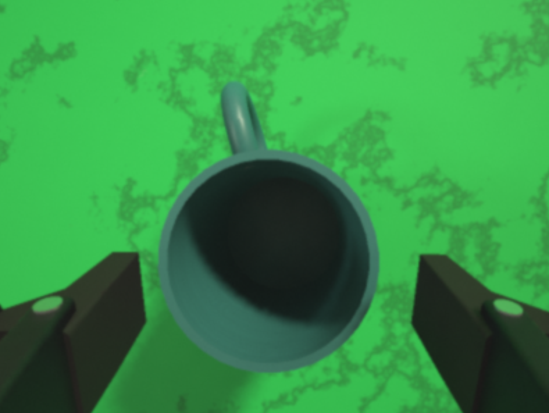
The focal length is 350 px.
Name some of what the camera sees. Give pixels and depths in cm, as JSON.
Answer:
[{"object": "mug", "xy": [267, 253], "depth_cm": 20.4}]

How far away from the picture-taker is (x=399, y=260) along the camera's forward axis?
202 mm

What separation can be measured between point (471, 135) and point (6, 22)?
29.0 cm

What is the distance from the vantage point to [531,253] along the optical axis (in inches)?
7.72

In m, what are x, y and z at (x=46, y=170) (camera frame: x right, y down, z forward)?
(-0.139, -0.022, 0.218)

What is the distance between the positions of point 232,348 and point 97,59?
19.1 cm

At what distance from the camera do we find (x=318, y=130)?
204mm

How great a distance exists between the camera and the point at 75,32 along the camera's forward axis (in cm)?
21.5

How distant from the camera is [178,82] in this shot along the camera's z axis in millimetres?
210

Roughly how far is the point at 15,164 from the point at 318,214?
187 mm

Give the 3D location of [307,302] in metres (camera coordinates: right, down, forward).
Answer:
(0.016, 0.045, 0.167)

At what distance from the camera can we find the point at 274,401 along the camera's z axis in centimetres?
20.9

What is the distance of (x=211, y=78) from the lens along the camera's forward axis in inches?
8.22

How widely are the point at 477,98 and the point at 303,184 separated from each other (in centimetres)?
11.1

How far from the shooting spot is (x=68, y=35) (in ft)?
0.71
